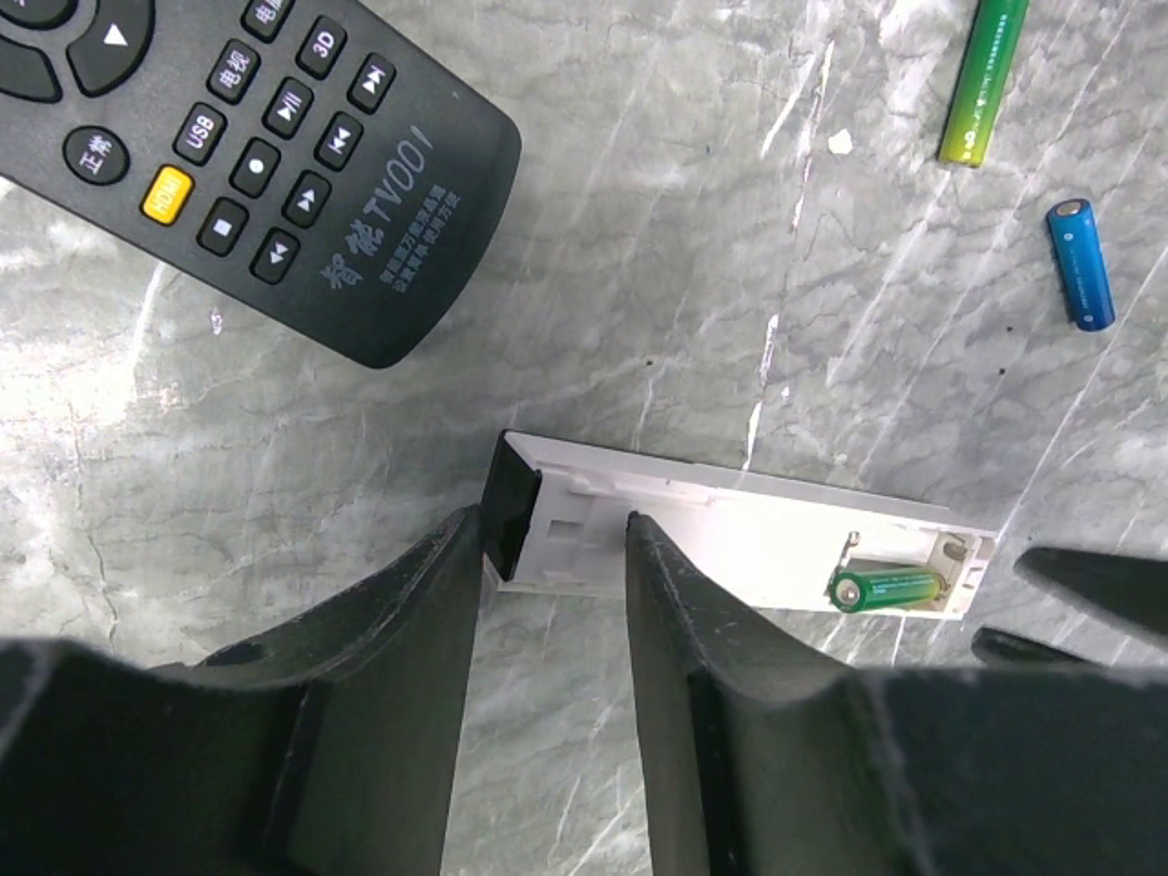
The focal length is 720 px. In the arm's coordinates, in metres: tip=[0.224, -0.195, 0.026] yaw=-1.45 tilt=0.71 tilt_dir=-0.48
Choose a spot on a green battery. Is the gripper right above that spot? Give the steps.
Green battery: at (979, 86)
Spot straight below the gripper: (553, 527)
Gap right in the picture ≈ 0.113 m
Gap up in the picture ≈ 0.093 m
Picture right, in the arm's axes = (cos(yaw), sin(yaw)) = (cos(-1.45), sin(-1.45)) = (0.121, -0.993)
Picture up, in the arm's axes = (-sin(yaw), cos(yaw)) = (0.993, 0.121)
Move = gap right × picture right + gap up × picture up = 0.113 × (0.121, -0.993) + 0.093 × (0.993, 0.121) = (0.106, -0.101) m
New position = tip + move = (0.224, -0.195) + (0.106, -0.101) = (0.330, -0.296) m
Distance to move = √(0.106² + (-0.101)²) = 0.146 m
Lined up (within 0.02 m)? 0.146 ≥ 0.02, so no
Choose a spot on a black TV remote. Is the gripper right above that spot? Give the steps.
Black TV remote: at (278, 146)
Spot straight below the gripper: (553, 527)
Gap right in the picture ≈ -0.047 m
Gap up in the picture ≈ 0.072 m
Picture right, in the arm's axes = (cos(yaw), sin(yaw)) = (cos(-1.45), sin(-1.45)) = (0.121, -0.993)
Picture up, in the arm's axes = (-sin(yaw), cos(yaw)) = (0.993, 0.121)
Move = gap right × picture right + gap up × picture up = -0.047 × (0.121, -0.993) + 0.072 × (0.993, 0.121) = (0.066, 0.055) m
New position = tip + move = (0.224, -0.195) + (0.066, 0.055) = (0.290, -0.140) m
Distance to move = √(0.066² + 0.055²) = 0.086 m
Lined up (within 0.02 m)? 0.086 ≥ 0.02, so no
